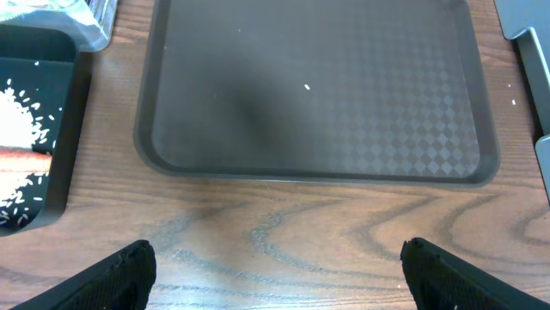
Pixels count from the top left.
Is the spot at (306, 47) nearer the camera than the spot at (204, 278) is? no
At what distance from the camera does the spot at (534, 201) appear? approx. 13.2in
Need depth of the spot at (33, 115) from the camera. approx. 10.7in
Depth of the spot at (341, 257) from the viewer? approx. 11.2in
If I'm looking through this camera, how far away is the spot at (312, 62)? approx. 13.3in
